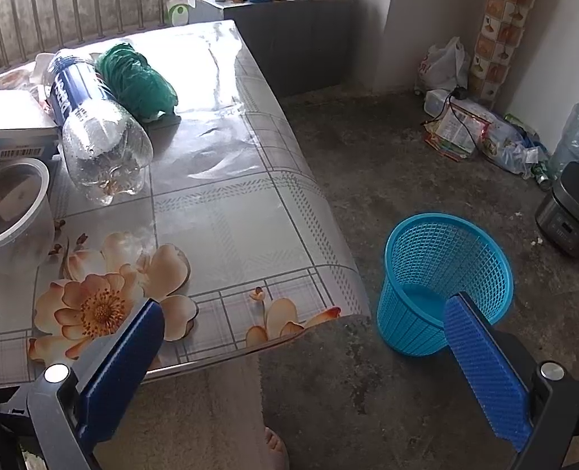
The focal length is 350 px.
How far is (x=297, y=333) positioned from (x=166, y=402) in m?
0.098

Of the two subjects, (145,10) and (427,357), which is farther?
(145,10)

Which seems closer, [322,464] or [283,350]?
[322,464]

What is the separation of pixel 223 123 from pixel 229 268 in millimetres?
175

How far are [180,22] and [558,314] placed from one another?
2.453m

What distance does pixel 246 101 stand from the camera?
0.363 metres

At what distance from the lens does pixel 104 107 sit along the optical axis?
0.221 meters

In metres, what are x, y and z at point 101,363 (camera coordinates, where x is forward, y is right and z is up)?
(0.075, -0.048, -0.034)

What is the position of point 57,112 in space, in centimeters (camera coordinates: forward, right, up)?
(24.1, -20.5, 10.1)

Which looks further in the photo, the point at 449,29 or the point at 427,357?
the point at 449,29

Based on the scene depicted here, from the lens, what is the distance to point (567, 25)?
874mm

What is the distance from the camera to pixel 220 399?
0.212 m

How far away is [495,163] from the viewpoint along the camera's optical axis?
1124mm

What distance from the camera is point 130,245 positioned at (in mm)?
227

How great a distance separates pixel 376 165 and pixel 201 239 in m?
0.924

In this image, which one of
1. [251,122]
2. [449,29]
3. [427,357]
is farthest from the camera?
[449,29]

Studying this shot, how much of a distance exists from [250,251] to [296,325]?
0.061 m

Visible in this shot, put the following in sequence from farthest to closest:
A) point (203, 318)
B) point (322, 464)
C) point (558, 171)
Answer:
point (558, 171) → point (322, 464) → point (203, 318)

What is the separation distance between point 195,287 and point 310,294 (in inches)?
2.83

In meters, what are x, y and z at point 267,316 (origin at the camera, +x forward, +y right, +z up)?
(0.203, -0.013, -0.049)

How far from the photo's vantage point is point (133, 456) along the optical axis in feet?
0.546

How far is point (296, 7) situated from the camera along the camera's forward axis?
101.7 centimetres

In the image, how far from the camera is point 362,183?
3.299ft
